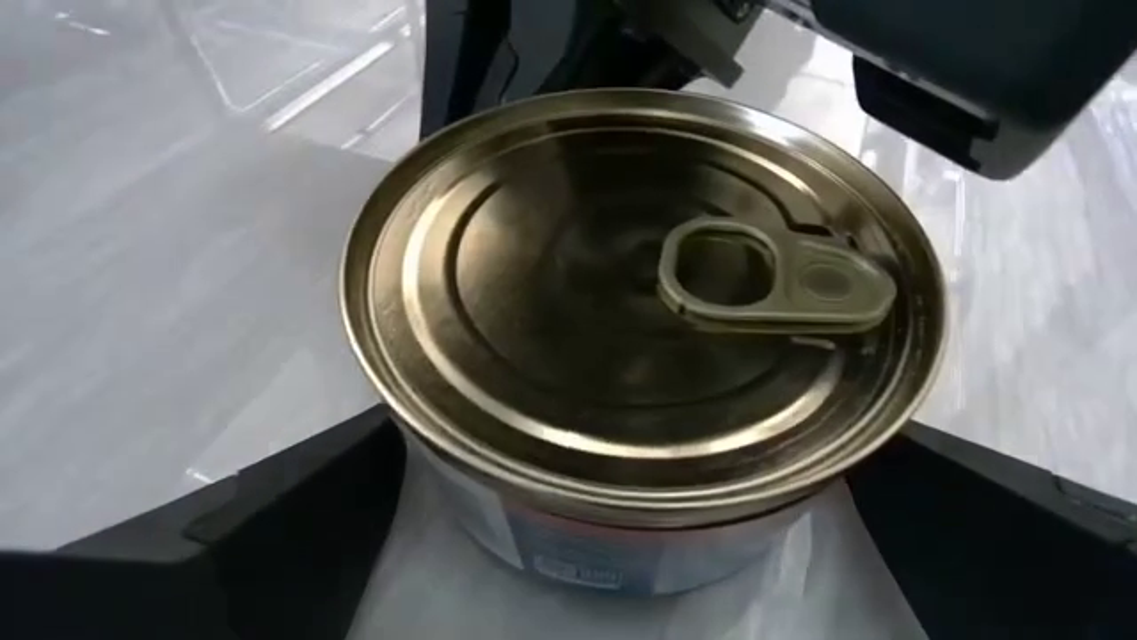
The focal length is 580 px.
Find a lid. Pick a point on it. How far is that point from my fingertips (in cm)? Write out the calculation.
Where the fingertips would meet: pixel (627, 427), depth ~ 11.0 cm
Lid: pixel (601, 393), depth ~ 7.4 cm
Forward = object depth - fingertip depth = 7.4 - 11.0 = -3.6 cm
Right of the fingertips ~ -0.7 cm
Down from the fingertips ~ -1.0 cm
Total distance = sqrt(forward**2 + right**2 + down**2) = sqrt((-3.6)**2 + (-0.7)**2 + (-1.0)**2) = 3.8 cm
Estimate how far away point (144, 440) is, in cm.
11.4
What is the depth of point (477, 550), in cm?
10.1
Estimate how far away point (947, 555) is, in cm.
8.0
